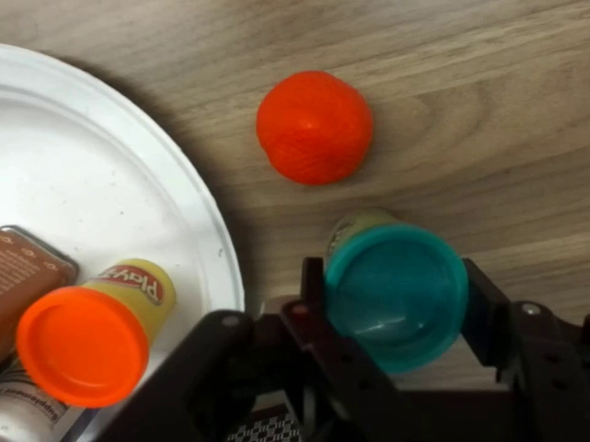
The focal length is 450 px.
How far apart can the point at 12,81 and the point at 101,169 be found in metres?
0.05

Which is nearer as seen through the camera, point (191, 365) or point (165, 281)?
point (191, 365)

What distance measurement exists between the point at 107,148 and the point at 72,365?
9.4cm

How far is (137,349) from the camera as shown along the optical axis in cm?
17.7

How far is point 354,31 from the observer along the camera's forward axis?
0.19 metres

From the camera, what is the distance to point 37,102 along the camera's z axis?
0.19 metres

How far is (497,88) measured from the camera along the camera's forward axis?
187 mm

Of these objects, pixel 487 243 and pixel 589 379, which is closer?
pixel 589 379

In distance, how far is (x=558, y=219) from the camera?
0.662 ft

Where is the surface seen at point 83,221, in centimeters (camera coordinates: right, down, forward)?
(-10.3, 0.0, 22.2)

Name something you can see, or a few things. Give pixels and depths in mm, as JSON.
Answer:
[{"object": "teal lid", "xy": [396, 295], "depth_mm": 153}]

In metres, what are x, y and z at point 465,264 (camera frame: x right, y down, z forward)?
(0.060, 0.015, 0.156)

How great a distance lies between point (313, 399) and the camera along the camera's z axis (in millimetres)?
102

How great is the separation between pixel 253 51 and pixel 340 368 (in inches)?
5.74

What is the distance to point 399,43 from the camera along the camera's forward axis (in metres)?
0.19

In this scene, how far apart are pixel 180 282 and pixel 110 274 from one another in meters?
0.04

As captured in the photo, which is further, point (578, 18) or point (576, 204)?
point (576, 204)

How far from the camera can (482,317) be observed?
136 mm
